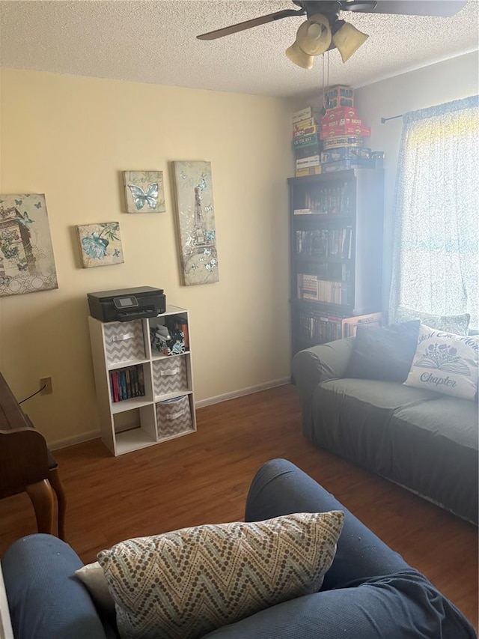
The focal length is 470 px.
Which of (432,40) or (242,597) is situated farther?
(432,40)

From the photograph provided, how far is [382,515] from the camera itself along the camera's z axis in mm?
2377

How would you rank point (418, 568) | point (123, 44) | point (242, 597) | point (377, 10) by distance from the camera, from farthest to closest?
point (123, 44), point (418, 568), point (377, 10), point (242, 597)

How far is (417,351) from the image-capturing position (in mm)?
2840

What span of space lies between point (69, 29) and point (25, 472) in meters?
2.03

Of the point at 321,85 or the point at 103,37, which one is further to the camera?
the point at 321,85

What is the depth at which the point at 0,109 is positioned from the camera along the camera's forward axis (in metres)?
2.76

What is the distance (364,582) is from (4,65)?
3.10 m

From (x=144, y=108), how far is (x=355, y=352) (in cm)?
220

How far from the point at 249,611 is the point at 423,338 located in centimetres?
222

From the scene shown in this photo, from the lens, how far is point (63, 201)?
3031 millimetres

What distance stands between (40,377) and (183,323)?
1.01 meters

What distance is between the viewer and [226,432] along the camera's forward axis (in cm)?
338

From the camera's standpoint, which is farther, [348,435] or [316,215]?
[316,215]

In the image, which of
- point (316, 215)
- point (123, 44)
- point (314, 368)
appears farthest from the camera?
point (316, 215)

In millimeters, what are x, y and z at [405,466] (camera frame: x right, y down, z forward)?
(867, 767, 2447)

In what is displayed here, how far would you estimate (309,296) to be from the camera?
4.01 m

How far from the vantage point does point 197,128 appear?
3.48 m

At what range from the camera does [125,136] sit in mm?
3195

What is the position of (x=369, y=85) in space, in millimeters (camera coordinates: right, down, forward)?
(976, -1760, 3518)

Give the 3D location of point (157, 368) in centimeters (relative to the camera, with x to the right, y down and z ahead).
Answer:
(-57, 34, 324)

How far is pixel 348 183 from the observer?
349 centimetres

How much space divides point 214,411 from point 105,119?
7.46ft
